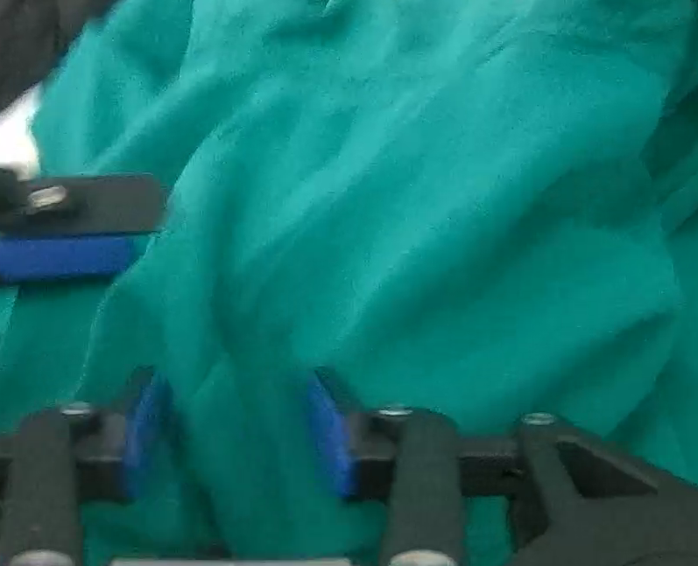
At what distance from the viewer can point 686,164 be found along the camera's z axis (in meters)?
0.242

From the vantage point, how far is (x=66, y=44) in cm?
55.5

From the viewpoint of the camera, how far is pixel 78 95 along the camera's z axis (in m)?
0.362

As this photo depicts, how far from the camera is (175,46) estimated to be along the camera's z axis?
40.3 centimetres

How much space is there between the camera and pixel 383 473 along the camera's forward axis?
3.84 inches

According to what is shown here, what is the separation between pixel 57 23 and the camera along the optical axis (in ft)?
1.829
